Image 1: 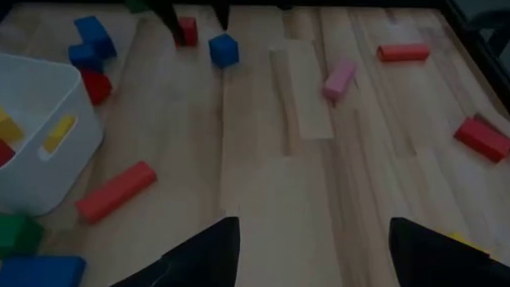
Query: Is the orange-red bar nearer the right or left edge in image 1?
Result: right
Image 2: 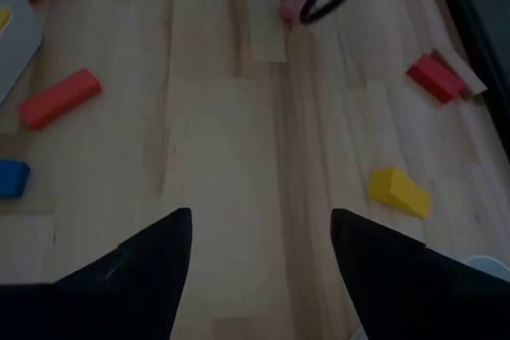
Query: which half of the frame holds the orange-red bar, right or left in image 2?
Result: left
